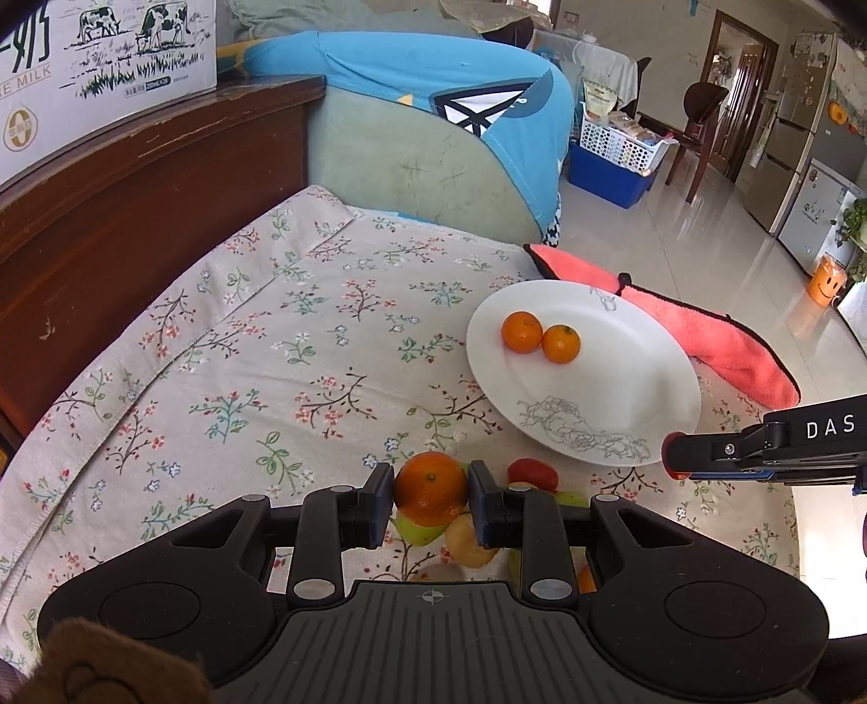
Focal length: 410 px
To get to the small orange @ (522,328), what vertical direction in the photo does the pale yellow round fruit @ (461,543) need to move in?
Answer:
Up
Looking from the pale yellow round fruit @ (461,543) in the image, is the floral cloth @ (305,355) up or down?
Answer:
Up
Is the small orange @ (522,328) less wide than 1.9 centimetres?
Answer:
No
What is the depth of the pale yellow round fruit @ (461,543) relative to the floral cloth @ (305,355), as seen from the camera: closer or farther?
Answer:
Closer
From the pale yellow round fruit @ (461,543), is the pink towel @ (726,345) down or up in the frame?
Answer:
Up
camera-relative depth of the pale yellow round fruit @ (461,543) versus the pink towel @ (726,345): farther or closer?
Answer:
Closer
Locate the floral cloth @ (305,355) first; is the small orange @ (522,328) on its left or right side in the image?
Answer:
Right
